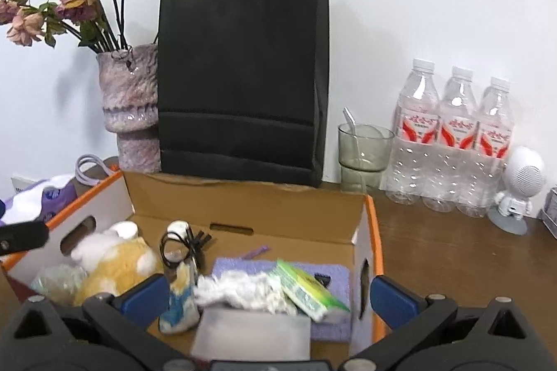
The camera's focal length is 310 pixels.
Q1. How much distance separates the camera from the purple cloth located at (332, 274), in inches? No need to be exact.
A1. around 12in

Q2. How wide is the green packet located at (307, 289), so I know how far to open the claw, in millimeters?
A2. around 27mm

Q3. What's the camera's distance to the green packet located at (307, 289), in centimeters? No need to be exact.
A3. around 24cm

